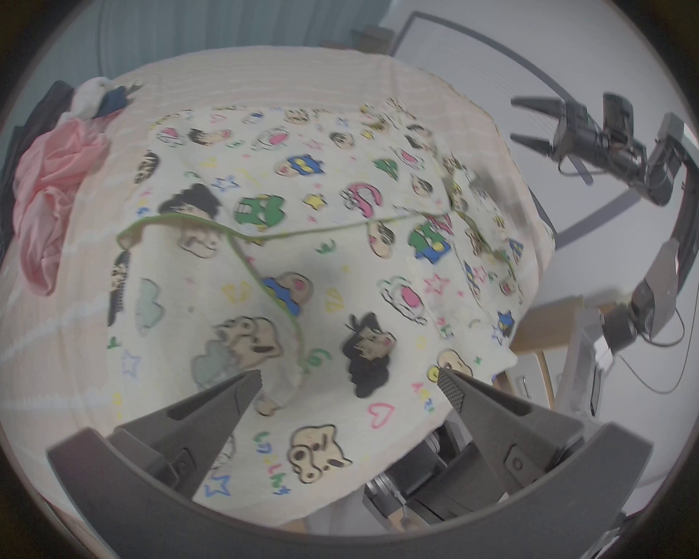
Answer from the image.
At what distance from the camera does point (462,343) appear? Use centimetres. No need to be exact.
Roughly 16 centimetres from the viewpoint.
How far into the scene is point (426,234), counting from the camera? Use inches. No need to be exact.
8 inches.
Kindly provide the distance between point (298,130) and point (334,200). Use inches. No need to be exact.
~6 inches
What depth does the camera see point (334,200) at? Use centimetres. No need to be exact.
It's 19 centimetres away.
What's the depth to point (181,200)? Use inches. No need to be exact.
Its depth is about 4 inches.
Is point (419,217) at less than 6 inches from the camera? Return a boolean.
false
